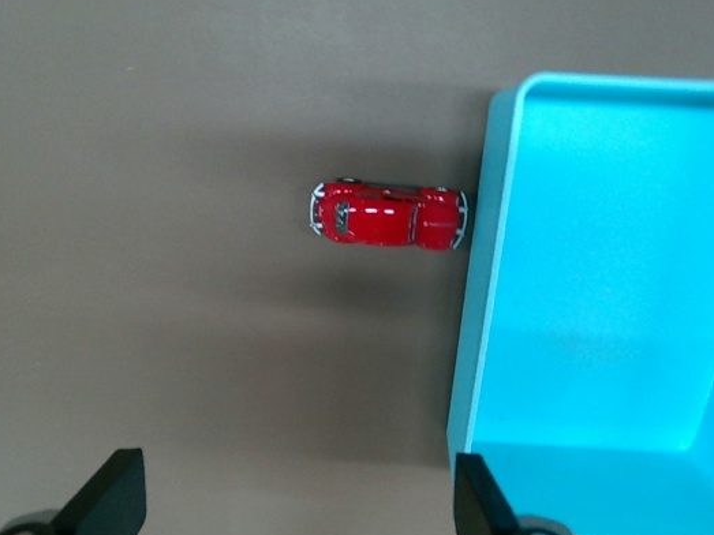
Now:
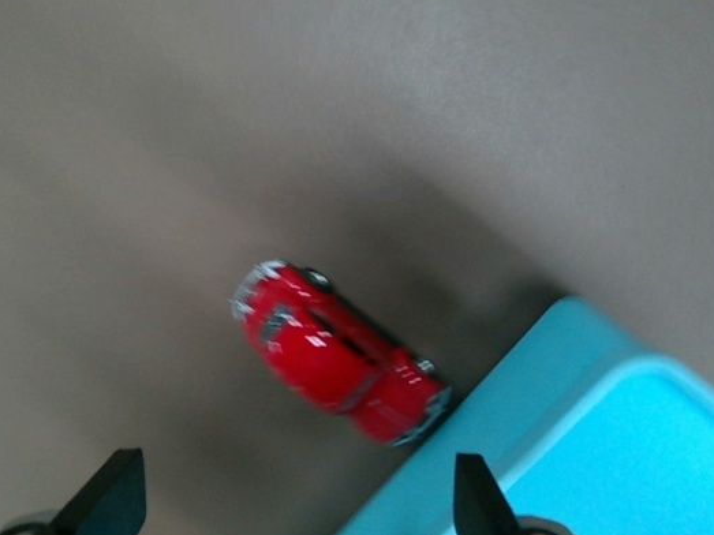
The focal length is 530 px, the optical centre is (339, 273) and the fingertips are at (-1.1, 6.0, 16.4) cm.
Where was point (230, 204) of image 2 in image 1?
[270, 172]
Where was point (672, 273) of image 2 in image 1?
[543, 38]
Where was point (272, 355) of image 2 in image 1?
[352, 236]
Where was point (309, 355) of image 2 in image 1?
[372, 221]
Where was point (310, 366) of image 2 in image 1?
[376, 227]
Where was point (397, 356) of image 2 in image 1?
[423, 191]
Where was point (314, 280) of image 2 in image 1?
[346, 181]
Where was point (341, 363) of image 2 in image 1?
[393, 213]
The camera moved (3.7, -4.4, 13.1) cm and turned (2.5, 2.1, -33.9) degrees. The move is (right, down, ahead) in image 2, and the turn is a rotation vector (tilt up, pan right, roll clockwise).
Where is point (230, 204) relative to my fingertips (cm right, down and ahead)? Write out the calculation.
Match in image 1: (270, 172)
Lens distortion: small
With the camera's turn undone = (270, 172) rotated by (-2.5, -2.1, 33.9) degrees = (313, 168)
Disparity in x = 313 - 230 = 83 px
Pixels from centre = 313 - 339 = -26 px
Depth = (focal length × move right - pixels from centre × move ahead) / disparity = (530 × 3.7 - (-26) × 13.1) / 83 = (1961 - (-340.6)) / 83 = 2301.6 / 83 = 27.7 cm
Right of the camera = (x - centre x) × depth / focal length = (230 - 339) × 27.7 / 530 = -5.7 cm
Down from the camera = (y - centre y) × depth / focal length = (204 - 273) × 27.7 / 530 = -3.6 cm
From the fingertips = (right, down, depth) - fingertips = (-5.7, -3.6, 27.7) - (-1.1, 6.0, 16.4) = (-4.6, -9.6, 11.3) cm
Would the fingertips close on that exact spot? no
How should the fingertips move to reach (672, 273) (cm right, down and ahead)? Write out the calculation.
Match in image 1: (543, 38)
Lens distortion: small
With the camera's turn undone = (543, 38) rotated by (-2.5, -2.1, 33.9) degrees = (606, 210)
Disparity in x = 606 - 672 = -66 px
Pixels from centre = 606 - 339 = 267 px
Depth = (focal length × move right - pixels from centre × move ahead) / disparity = (530 × 3.7 - 267 × 13.1) / (-66) = (1961 - 3497.7) / (-66) = -1536.7 / (-66) = 23.3 cm
Right of the camera ≈ 14.8 cm
Down from the camera ≈ 0.0 cm
From the fingertips = (right, down, depth) - fingertips = (14.8, 0.0, 23.3) - (-1.1, 6.0, 16.4) = (15.9, -6.0, 6.9) cm
Would the fingertips close on that exact spot? no
